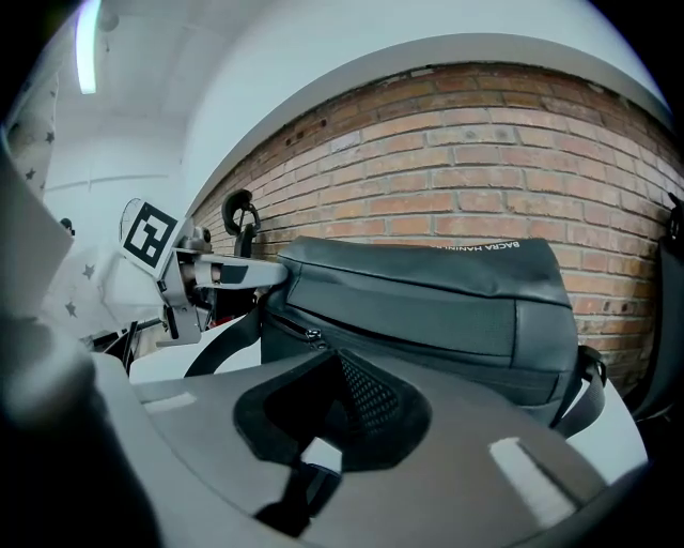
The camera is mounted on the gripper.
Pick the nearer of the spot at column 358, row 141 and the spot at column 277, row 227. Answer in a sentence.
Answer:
Of the two, the spot at column 358, row 141 and the spot at column 277, row 227, the one nearest the camera is the spot at column 358, row 141.
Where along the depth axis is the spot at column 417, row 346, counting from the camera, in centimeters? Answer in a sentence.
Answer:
The estimated depth of the spot at column 417, row 346 from the camera is 10 cm.
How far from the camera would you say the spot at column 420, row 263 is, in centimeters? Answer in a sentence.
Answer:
The distance between the lens and the spot at column 420, row 263 is 12 cm.
